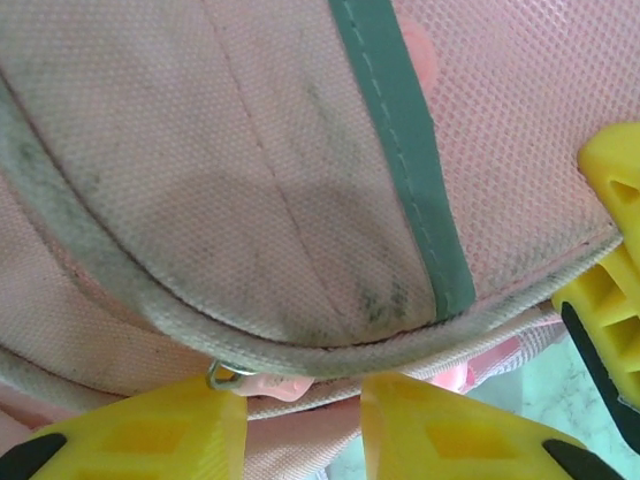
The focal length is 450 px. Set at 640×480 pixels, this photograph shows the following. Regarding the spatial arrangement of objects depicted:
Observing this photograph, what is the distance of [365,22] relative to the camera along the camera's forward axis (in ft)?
0.232

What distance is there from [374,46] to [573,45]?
0.051 meters

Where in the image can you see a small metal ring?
(222, 374)

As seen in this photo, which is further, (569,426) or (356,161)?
(569,426)

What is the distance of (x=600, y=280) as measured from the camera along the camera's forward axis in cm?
10.9

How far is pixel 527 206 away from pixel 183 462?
76 mm

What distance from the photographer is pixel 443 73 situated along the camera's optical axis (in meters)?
0.084

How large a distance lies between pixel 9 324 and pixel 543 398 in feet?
1.255

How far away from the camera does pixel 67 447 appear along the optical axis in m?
0.059

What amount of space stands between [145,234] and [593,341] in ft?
0.340

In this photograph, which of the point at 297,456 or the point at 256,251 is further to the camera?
the point at 297,456

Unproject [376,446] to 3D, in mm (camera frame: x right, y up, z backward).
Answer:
(11, -39, -84)

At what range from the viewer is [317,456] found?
0.116 metres

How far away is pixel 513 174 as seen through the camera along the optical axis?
0.293ft

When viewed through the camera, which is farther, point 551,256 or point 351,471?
point 351,471

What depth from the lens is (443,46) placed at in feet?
0.275

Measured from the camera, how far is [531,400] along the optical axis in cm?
34.9

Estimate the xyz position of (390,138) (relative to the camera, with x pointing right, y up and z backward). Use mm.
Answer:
(11, 16, -73)
